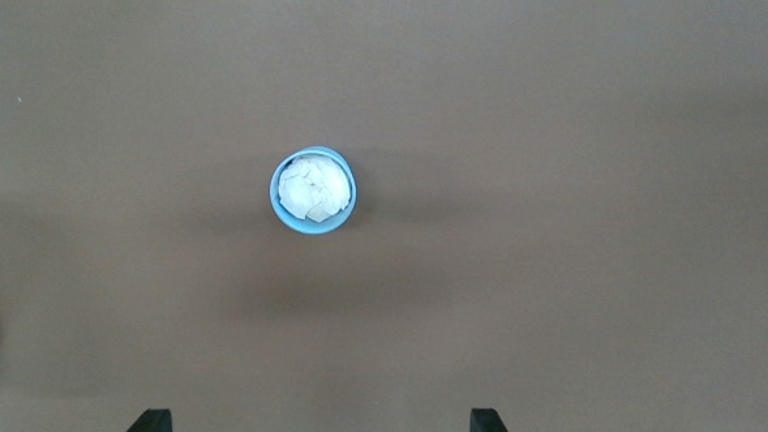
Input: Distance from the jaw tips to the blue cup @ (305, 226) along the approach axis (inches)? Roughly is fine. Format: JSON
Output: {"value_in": 13}
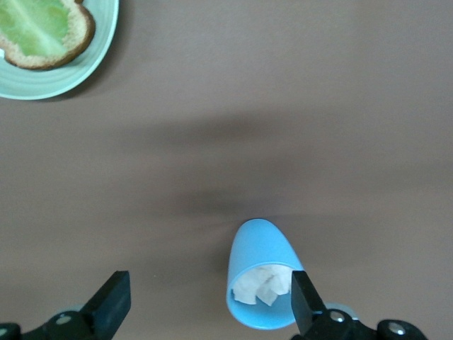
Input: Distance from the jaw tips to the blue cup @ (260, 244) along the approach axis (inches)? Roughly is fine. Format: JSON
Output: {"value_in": 4}
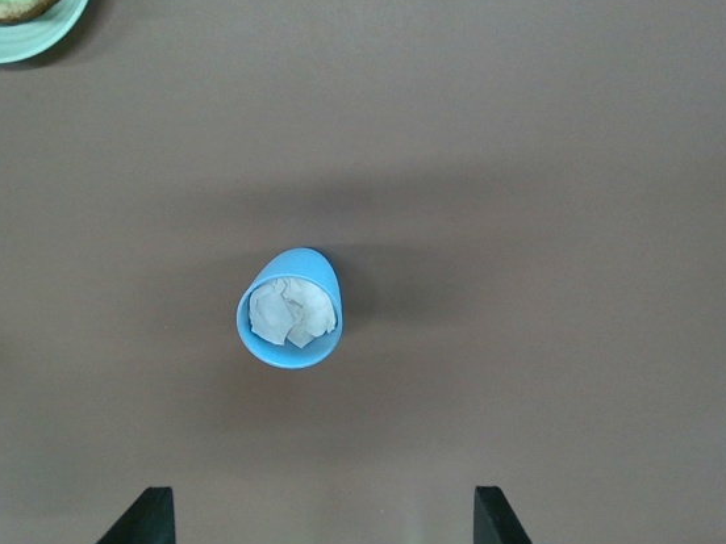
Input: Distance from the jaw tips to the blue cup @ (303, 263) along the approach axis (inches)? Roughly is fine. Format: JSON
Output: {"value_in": 10}
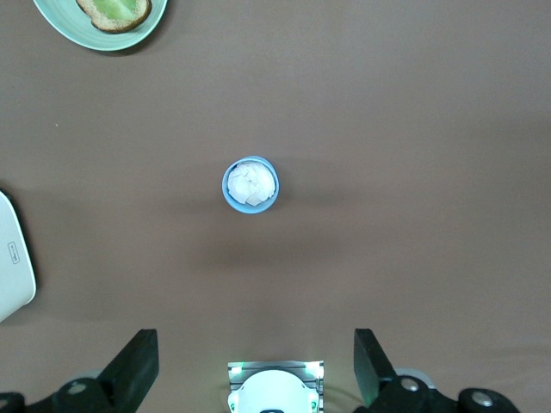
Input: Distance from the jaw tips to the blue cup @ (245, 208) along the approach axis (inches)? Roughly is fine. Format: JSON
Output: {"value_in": 13}
